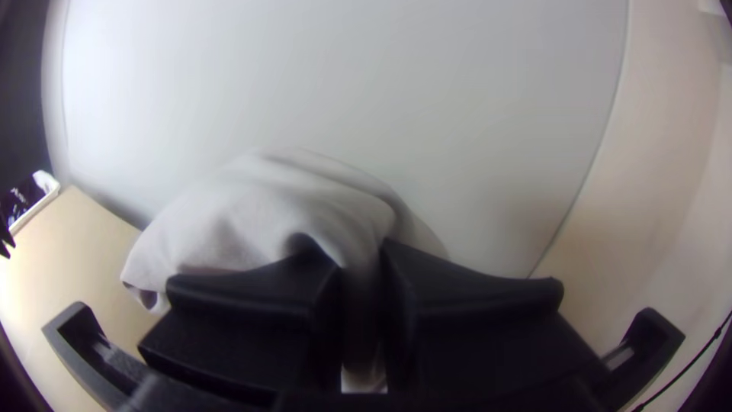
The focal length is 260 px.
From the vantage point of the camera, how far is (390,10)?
1.190 ft

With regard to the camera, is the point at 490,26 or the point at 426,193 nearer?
the point at 490,26

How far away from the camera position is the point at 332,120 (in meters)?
0.447

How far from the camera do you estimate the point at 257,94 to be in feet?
1.413

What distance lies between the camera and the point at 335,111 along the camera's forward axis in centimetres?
44.1

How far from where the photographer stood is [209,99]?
1.428 feet

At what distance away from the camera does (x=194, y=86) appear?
0.425 metres

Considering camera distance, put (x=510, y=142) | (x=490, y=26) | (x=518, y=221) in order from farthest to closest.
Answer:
(x=518, y=221)
(x=510, y=142)
(x=490, y=26)

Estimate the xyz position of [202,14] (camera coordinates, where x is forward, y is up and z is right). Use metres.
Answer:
(0.366, 0.314, -0.323)

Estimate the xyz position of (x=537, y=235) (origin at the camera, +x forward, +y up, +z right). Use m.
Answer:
(0.527, -0.147, 0.414)

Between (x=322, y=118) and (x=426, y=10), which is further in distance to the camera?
(x=322, y=118)

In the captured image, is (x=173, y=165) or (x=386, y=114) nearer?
(x=386, y=114)

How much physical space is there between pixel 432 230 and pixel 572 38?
1.638ft

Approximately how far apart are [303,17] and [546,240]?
72.4 cm

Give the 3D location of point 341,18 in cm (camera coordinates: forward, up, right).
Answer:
(37.3, 25.6, -4.1)

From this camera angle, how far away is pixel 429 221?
0.523m

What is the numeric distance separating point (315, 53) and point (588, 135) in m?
0.584

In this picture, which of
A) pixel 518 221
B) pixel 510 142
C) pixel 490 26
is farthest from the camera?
pixel 518 221

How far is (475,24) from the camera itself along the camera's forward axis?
1.174ft

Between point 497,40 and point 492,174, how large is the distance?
9.98 inches

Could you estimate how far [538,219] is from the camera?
509mm

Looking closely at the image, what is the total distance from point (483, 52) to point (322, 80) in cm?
27.8

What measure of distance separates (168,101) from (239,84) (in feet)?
0.659
